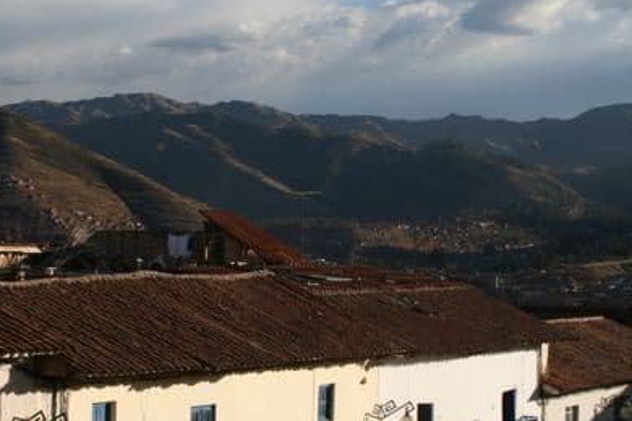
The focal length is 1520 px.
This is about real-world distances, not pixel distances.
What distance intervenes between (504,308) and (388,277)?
11.5 ft

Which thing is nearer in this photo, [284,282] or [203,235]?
[284,282]

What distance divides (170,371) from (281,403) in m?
3.63

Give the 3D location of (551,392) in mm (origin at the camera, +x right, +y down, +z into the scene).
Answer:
(5495, 4259, 35639)

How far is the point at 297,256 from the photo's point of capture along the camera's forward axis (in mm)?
50518

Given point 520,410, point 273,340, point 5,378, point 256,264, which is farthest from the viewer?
point 256,264

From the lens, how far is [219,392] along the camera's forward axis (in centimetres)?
2524

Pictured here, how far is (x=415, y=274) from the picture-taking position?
1675 inches

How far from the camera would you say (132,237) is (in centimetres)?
4546

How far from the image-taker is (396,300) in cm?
3409

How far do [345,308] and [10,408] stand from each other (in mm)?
11074

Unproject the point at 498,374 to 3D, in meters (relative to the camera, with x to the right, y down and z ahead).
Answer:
(4.04, 3.65, 33.80)

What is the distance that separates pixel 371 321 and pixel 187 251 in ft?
51.5

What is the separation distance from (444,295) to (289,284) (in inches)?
242

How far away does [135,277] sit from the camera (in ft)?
91.7

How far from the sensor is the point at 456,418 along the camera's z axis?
105 ft

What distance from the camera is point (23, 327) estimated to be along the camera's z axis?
22110 millimetres

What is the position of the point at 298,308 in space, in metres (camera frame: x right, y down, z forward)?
(-0.34, 1.94, 30.03)

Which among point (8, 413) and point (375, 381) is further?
point (375, 381)

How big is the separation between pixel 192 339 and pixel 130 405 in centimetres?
246

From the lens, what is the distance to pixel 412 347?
29872 mm

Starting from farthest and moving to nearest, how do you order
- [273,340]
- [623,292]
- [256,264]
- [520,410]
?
[623,292] → [256,264] → [520,410] → [273,340]
